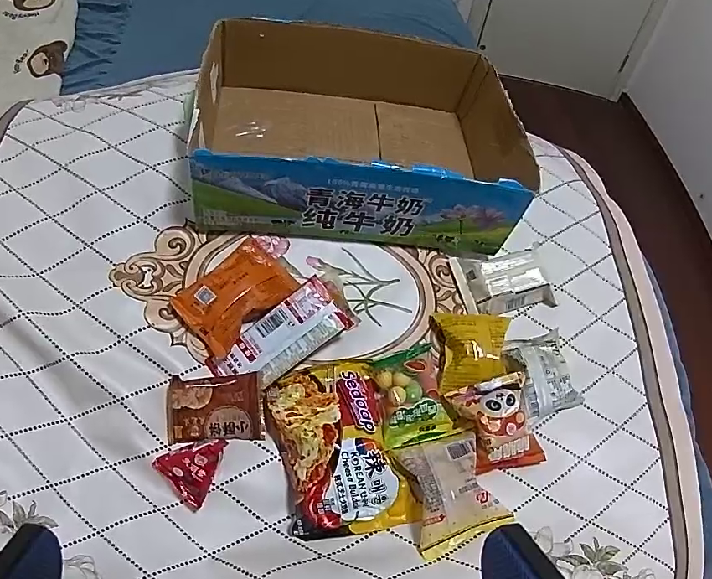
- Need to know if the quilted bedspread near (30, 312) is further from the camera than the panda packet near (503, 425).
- no
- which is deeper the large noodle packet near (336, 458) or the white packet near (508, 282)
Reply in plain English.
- The white packet, by depth.
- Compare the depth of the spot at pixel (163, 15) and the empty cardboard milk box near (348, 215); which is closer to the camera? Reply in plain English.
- Closer: the empty cardboard milk box near (348, 215)
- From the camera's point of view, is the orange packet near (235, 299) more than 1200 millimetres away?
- no
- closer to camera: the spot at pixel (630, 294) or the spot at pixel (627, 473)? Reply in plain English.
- The closer one is the spot at pixel (627, 473).
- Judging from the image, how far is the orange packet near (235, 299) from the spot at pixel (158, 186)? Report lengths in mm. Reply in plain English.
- 154 millimetres
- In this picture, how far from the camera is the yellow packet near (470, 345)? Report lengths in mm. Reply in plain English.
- Maybe 507 millimetres.
